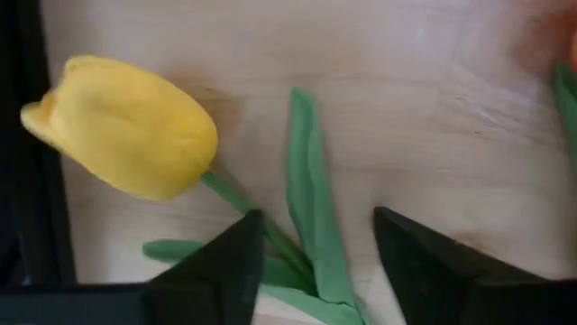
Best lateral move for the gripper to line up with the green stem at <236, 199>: left.
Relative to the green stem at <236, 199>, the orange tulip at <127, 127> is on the left in the image.
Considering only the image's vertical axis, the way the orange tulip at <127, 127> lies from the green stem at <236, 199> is up.
